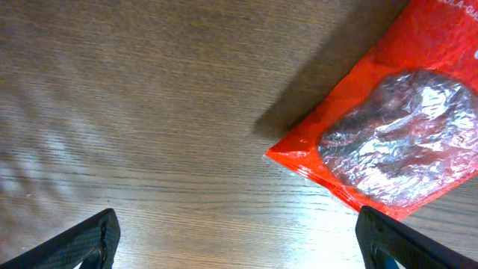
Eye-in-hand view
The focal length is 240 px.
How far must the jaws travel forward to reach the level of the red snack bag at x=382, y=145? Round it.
5 cm
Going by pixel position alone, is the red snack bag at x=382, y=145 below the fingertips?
no
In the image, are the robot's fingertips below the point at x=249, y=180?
yes
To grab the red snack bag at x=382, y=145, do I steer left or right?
right
